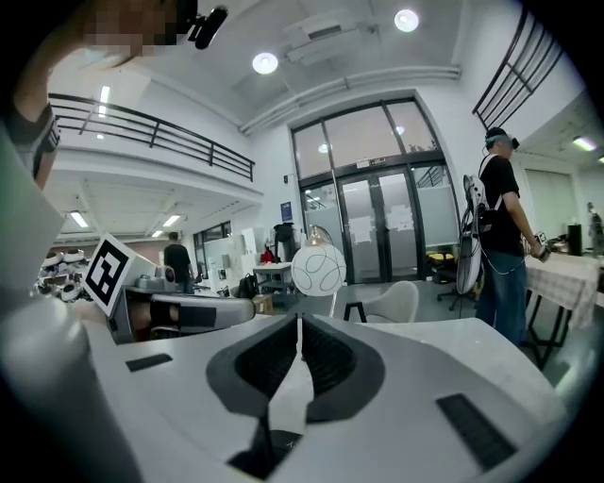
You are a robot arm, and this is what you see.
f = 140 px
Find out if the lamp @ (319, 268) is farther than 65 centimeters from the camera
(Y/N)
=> N.
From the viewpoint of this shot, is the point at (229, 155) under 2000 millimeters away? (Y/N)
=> N.
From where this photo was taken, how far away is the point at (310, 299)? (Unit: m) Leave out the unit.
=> 2.644
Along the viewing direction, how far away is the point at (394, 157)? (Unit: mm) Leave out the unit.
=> 2438
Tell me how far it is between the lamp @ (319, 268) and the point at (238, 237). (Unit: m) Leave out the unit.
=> 3.672
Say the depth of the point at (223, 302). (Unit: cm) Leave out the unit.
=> 11.9
